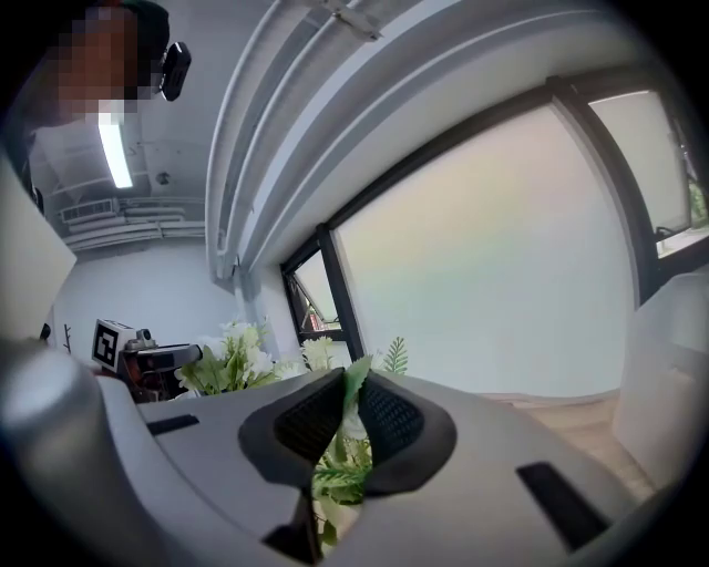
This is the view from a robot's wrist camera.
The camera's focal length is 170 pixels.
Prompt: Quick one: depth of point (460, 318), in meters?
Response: 0.71

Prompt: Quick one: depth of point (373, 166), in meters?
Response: 0.73

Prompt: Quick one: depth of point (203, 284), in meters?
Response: 1.96

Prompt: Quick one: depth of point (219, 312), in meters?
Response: 2.00

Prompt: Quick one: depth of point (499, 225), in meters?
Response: 0.54

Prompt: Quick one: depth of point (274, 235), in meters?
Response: 1.29

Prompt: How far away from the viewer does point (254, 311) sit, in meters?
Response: 1.98

